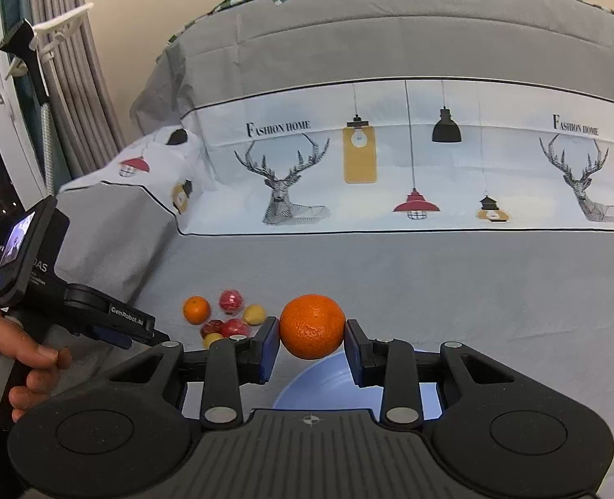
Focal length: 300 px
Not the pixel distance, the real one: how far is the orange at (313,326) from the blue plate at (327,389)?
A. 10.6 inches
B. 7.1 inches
B

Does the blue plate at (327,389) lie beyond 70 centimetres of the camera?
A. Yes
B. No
B

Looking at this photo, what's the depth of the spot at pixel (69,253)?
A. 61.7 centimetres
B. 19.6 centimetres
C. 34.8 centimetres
C

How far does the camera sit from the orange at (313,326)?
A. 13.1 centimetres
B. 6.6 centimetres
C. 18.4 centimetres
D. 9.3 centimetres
A

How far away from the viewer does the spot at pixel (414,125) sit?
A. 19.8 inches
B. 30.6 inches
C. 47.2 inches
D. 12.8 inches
A

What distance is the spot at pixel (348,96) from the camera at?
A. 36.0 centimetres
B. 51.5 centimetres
B

